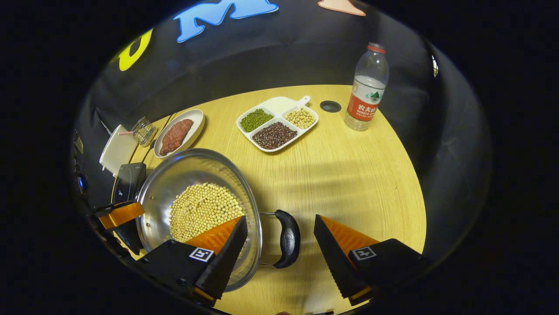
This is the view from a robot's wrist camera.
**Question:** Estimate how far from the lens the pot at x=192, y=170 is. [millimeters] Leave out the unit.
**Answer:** 233

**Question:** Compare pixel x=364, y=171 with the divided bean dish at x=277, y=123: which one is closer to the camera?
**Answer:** pixel x=364, y=171

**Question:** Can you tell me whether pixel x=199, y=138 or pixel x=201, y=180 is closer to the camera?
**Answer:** pixel x=201, y=180

